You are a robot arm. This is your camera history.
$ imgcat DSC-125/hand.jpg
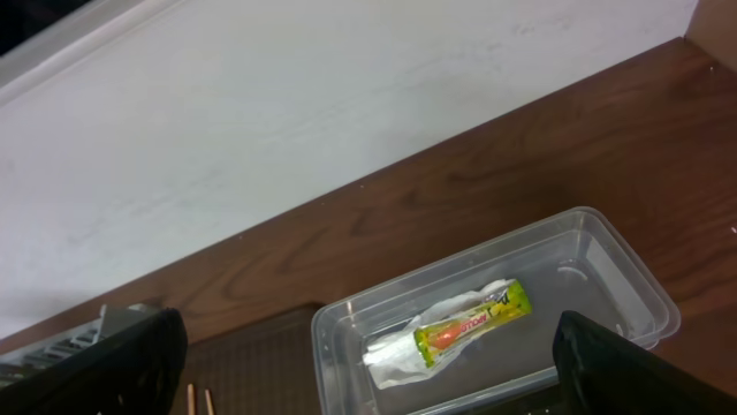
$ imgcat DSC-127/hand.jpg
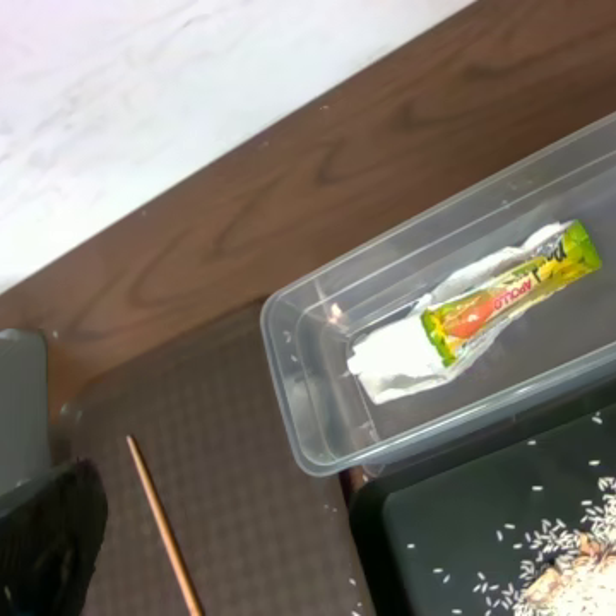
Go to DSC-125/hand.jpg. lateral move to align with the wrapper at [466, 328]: right: 4.5 inches
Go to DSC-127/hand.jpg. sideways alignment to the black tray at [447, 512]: right: 2.1 inches
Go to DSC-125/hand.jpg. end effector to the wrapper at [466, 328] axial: 10.1 inches
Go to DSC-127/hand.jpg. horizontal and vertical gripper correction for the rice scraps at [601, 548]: right: 5.9 inches, down: 8.8 inches
